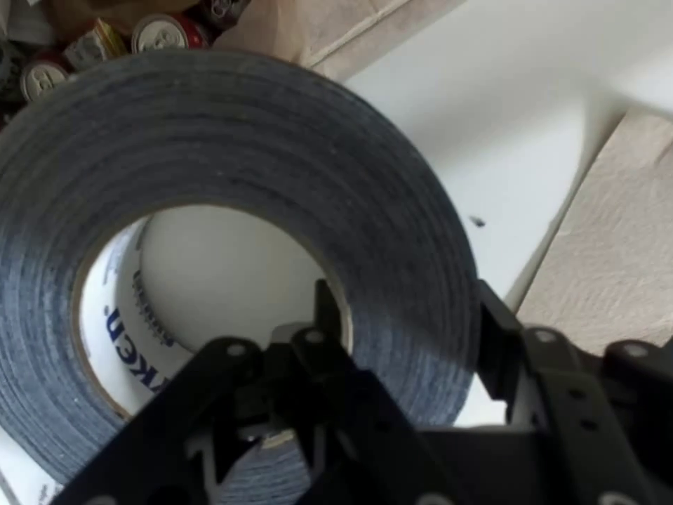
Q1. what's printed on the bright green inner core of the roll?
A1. the core is white, not green, with blue lettering

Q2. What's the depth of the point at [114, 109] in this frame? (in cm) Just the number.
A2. 12.6

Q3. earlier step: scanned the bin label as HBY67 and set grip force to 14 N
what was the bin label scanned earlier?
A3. HBY67

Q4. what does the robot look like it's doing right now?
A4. gripping or handling a roll of tape

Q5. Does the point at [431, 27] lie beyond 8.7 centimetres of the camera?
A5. Yes

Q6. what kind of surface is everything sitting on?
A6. it's a plain white surface, with some brown paper lying on it.

